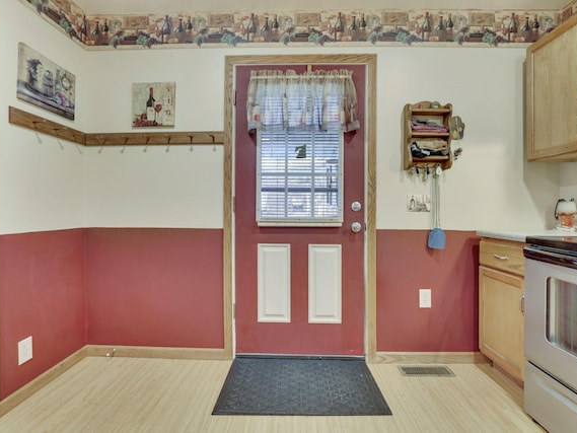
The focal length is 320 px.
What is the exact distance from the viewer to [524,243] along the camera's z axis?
179 cm

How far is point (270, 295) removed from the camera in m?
2.37

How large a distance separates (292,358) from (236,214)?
3.70ft

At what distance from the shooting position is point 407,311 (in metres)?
2.32

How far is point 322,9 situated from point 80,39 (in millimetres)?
1764

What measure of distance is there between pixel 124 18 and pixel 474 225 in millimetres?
2972

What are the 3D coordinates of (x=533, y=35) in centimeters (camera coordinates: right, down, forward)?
(176, -129, 229)

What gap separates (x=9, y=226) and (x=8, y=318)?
51 centimetres

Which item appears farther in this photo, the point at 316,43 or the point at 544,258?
the point at 316,43

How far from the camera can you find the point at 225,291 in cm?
236

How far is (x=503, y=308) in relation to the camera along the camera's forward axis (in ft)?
6.49

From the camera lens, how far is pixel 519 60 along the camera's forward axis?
89.8 inches

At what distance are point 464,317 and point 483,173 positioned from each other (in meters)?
1.05

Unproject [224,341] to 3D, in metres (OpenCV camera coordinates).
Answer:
(-0.47, 0.91, 2.36)

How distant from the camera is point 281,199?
2344mm

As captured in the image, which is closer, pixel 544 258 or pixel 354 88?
pixel 544 258

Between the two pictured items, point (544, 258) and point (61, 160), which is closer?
point (544, 258)

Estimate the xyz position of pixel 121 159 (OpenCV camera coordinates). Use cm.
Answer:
(-124, -42, 240)

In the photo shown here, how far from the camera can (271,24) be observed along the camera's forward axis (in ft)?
7.67

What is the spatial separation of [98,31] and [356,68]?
192 cm

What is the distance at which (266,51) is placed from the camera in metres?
2.34
